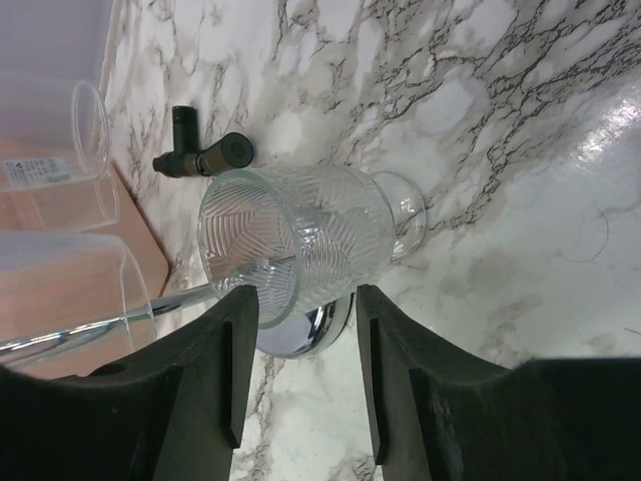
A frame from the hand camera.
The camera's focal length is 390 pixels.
What's the camera's distance to the surface at x=283, y=377?
(1) 55 inches (2) 27 inches (3) 14 inches

3

Depth reading at the surface at x=213, y=126?
(1) 14 inches (2) 22 inches

1

Could you estimate how far the surface at x=182, y=294 is from the camera?
(1) 9 inches (2) 13 inches

1

How far is the surface at x=570, y=207 from where the picture was taken?
(1) 7 inches (2) 11 inches (3) 16 inches

1

What depth does the camera see the surface at x=356, y=139 at?
(1) 7 inches (2) 23 inches (3) 10 inches (4) 15 inches

3

